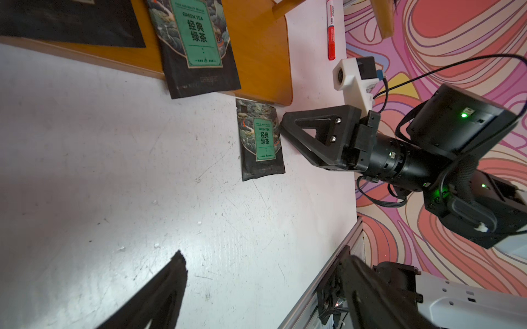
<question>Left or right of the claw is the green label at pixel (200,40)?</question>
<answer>left</answer>
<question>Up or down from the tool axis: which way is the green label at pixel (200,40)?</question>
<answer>up</answer>
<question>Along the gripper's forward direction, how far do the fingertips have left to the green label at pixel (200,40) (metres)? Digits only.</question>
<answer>0.121</answer>
